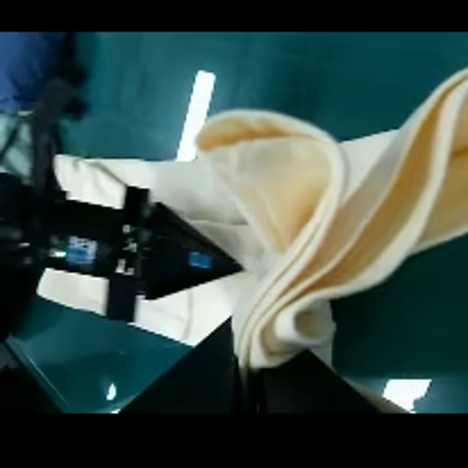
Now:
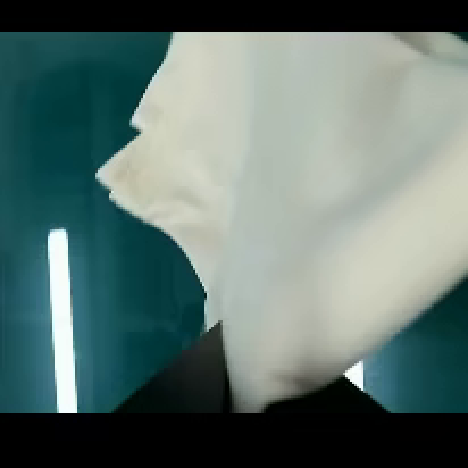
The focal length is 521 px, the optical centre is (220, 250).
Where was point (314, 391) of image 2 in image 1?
on the gripper
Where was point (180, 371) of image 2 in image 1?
on the gripper
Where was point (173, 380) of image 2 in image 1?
on the gripper
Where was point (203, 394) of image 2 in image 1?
on the gripper
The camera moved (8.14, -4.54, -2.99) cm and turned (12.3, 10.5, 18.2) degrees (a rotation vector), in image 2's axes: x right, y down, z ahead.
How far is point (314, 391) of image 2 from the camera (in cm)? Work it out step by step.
In image 1: it moves with the camera, so can't triangulate
Estimated depth ~ 11.1 cm
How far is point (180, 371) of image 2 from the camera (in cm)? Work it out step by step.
In image 1: it moves with the camera, so can't triangulate
Estimated depth ~ 12.2 cm
